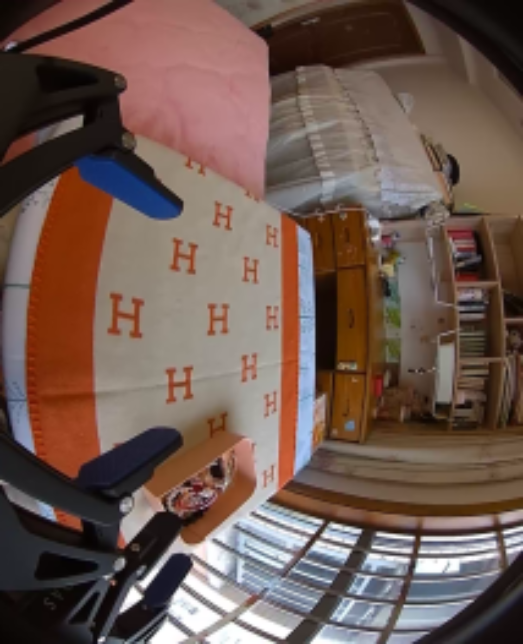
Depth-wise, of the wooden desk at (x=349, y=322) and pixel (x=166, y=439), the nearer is pixel (x=166, y=439).
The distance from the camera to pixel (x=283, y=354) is fifty-two centimetres.
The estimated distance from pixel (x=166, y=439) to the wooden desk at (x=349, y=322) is one hundred eleven centimetres.
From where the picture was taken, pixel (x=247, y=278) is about forty-four centimetres away.
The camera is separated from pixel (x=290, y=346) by fifty-five centimetres.
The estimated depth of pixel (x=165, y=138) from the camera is forty-three centimetres.
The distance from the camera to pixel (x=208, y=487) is twenty-eight centimetres.
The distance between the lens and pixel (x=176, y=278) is thirty-two centimetres.
